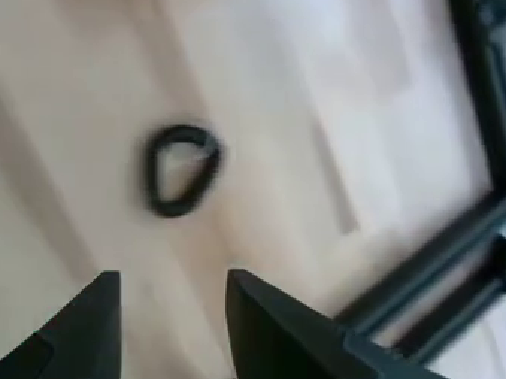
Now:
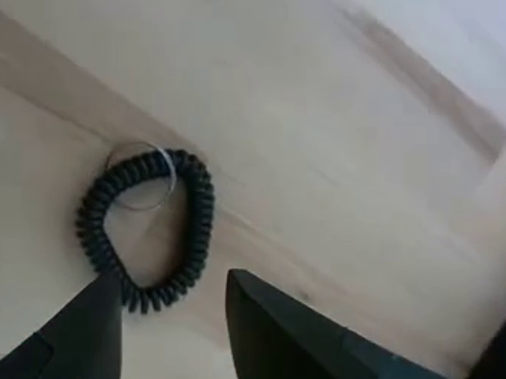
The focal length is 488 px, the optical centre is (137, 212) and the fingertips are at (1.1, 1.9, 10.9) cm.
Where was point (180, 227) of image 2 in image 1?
[197, 175]
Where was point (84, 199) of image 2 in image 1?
[151, 144]
